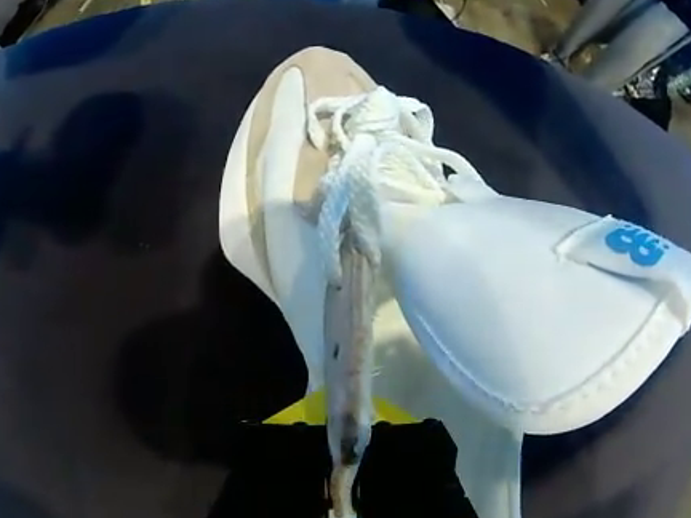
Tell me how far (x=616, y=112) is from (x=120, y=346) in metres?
0.56

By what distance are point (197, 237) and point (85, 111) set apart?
168 mm

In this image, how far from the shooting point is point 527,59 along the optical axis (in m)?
0.27

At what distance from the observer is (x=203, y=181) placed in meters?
0.21

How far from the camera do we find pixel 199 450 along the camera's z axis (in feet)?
0.63

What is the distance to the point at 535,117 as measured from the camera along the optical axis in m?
0.26

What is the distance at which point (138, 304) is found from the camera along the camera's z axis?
7.80 inches

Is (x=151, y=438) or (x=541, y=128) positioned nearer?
(x=151, y=438)

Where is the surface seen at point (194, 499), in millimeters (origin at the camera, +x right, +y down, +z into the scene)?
(-111, 178, 184)

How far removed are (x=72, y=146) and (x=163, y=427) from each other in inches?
9.20

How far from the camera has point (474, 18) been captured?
122.8cm

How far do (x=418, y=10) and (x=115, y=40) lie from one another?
856 mm

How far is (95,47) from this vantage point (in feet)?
0.69

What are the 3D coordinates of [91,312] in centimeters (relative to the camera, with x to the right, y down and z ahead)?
(-18.2, 3.9, 19.1)

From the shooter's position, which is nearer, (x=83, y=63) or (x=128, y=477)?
(x=128, y=477)

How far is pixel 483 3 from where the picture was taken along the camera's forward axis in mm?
1267

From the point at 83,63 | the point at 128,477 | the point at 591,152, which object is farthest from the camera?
the point at 591,152

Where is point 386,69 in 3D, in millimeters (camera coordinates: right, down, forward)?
(34, -155, 245)

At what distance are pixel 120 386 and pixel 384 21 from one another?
0.37 m

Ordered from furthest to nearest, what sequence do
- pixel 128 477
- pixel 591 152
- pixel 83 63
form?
pixel 591 152 > pixel 83 63 > pixel 128 477

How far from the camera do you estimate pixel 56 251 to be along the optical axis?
7.52 inches

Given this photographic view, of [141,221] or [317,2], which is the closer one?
[141,221]

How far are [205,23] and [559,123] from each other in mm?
348
